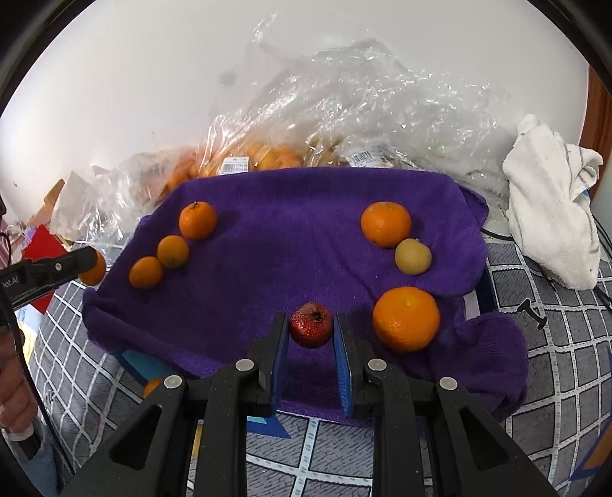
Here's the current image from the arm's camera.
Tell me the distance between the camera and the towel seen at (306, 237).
The range from the camera to the towel seen at (306, 237) is 21 cm.
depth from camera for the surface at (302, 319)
The depth of the surface at (302, 319) is 11 cm.
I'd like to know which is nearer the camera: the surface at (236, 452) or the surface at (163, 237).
In this photo, of the surface at (236, 452) and the surface at (163, 237), the one closer to the camera is the surface at (236, 452).
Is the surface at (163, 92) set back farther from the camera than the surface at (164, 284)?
Yes.
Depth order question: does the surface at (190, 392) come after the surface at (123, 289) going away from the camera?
No.
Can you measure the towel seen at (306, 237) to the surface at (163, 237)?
The actual distance between the towel seen at (306, 237) and the surface at (163, 237) is close to 17 cm.
